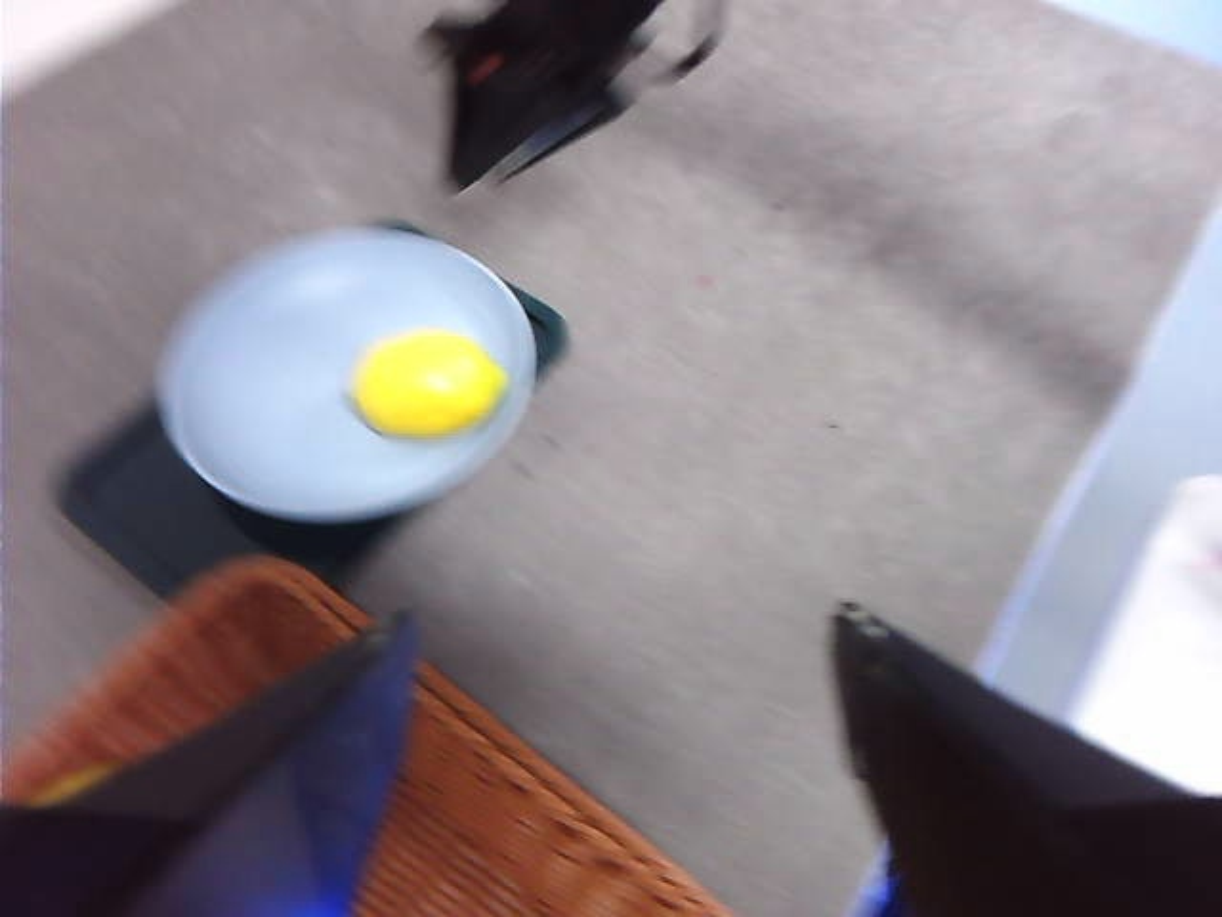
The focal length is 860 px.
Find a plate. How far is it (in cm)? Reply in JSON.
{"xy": [258, 423], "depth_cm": 49.9}
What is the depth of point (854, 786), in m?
0.400
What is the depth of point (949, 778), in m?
0.095
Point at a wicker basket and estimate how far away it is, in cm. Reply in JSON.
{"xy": [212, 698], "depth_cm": 39.4}
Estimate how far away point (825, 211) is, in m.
0.614
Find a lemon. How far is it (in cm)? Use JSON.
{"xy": [430, 383], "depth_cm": 45.1}
